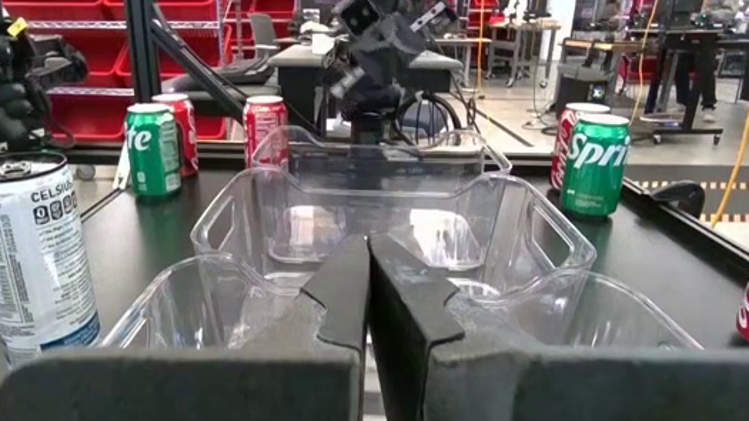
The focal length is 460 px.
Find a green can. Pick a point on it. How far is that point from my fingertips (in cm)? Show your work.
Where the fingertips would meet: pixel (363, 254), depth ~ 10.9 cm
Green can: pixel (599, 146), depth ~ 56.3 cm
Forward = object depth - fingertip depth = 56.3 - 10.9 = 45.4 cm
Right of the fingertips ~ 33.5 cm
Down from the fingertips ~ -5.5 cm
Total distance = sqrt(forward**2 + right**2 + down**2) = sqrt(45.4**2 + 33.5**2 + (-5.5)**2) = 56.7 cm
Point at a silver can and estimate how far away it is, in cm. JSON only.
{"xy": [19, 186], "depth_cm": 25.5}
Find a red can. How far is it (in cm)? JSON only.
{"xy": [177, 102], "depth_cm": 69.1}
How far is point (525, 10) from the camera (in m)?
4.998
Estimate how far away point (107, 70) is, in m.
2.456
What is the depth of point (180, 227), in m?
0.562
